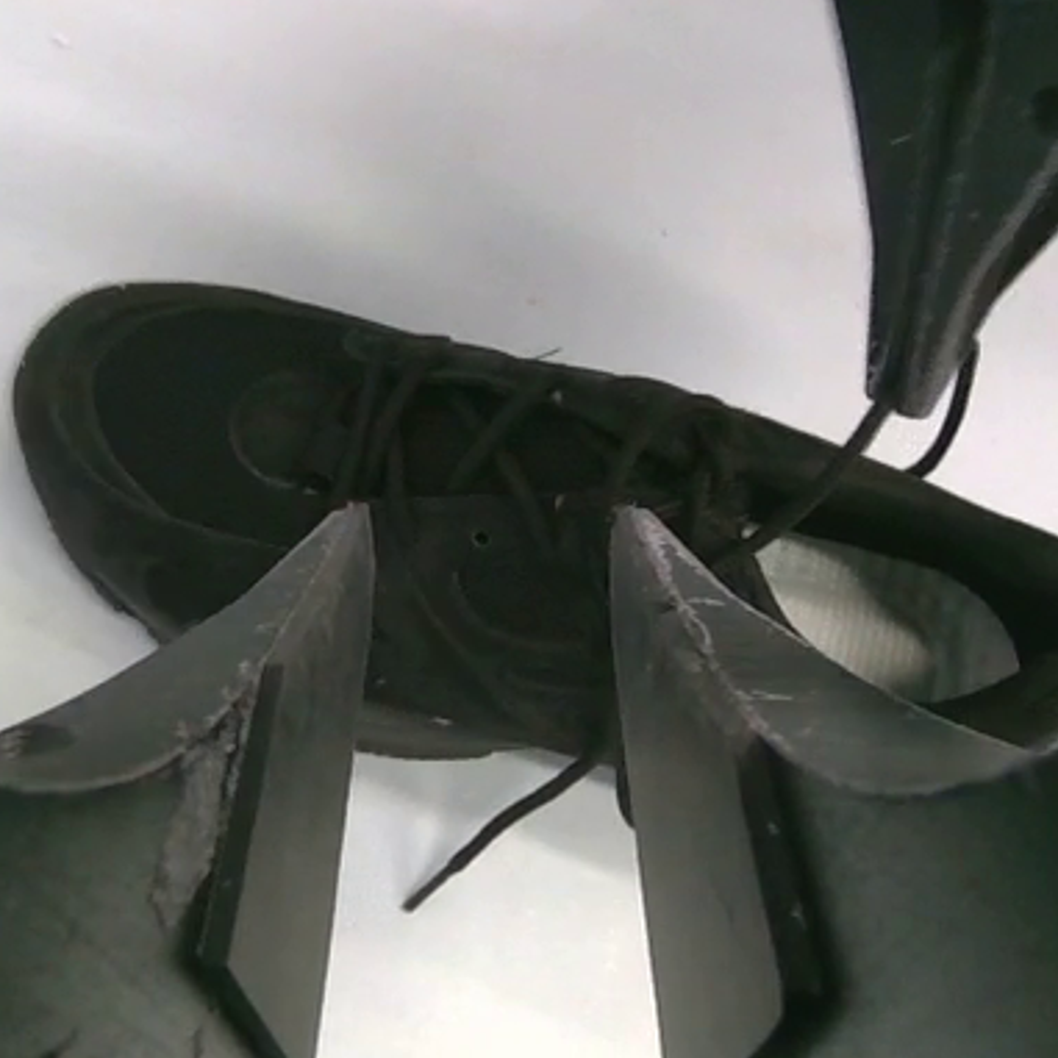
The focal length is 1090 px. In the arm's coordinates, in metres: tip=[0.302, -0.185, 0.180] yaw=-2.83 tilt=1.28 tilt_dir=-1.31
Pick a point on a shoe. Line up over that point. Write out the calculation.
Shoe: at (198, 420)
Going straight down, the gripper lands at: (409, 677)
Error right in the image ≈ -0.052 m
Error up in the image ≈ 0.056 m
Image right, in the arm's axes = (cos(yaw), sin(yaw)) = (cos(-2.83), sin(-2.83)) = (-0.952, -0.307)
Image up, in the arm's axes = (-sin(yaw), cos(yaw)) = (0.307, -0.952)
Move = error right × image right + error up × image up = -0.052 × (-0.952, -0.307) + 0.056 × (0.307, -0.952) = (0.067, -0.037) m
Goal = tip + move = (0.302, -0.185) + (0.067, -0.037) = (0.369, -0.222) m
Distance to move = √(0.067² + (-0.037)²) = 0.077 m
Lined up already (within 0.02 m)? 0.077 ≥ 0.02, so no
